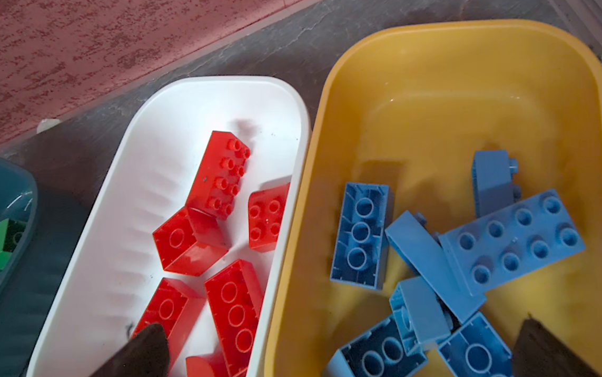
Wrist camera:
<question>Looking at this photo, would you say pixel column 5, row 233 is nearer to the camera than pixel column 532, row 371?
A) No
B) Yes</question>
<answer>A) No</answer>
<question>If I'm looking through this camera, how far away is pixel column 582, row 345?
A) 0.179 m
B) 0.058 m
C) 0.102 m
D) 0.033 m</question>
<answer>A) 0.179 m</answer>
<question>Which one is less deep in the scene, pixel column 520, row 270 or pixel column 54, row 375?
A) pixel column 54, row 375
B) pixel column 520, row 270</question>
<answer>B) pixel column 520, row 270</answer>
